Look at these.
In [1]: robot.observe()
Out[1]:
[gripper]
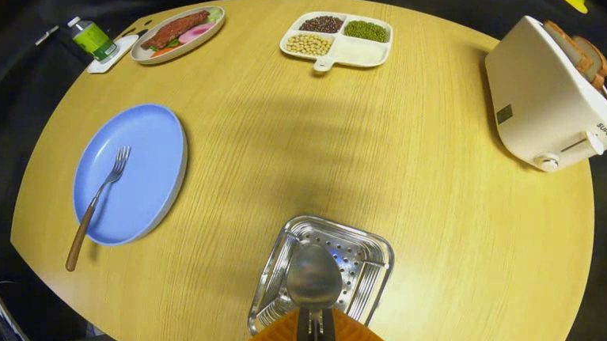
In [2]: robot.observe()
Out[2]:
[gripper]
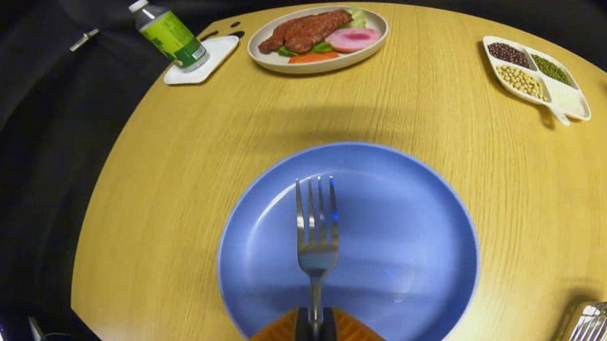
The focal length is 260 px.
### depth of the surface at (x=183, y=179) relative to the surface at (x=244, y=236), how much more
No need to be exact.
8 centimeters

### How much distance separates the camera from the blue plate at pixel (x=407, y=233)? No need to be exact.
19 centimeters

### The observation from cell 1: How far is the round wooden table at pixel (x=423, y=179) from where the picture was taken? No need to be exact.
26 centimeters

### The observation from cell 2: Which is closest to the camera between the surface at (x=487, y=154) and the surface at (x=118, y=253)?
the surface at (x=487, y=154)

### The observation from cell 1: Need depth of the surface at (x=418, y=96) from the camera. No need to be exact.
31 centimeters

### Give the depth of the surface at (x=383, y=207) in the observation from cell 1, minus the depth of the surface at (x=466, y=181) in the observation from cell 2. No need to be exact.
6 centimeters

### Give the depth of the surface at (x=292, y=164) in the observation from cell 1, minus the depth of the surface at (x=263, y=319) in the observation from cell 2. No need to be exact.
11 centimeters

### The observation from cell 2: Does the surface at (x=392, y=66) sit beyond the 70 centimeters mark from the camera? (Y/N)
N

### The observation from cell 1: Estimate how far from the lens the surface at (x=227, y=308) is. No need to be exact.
23 centimeters

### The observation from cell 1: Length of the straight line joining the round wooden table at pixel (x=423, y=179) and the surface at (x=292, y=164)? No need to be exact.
15 centimeters

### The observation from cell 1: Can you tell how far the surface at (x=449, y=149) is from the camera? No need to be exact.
27 centimeters

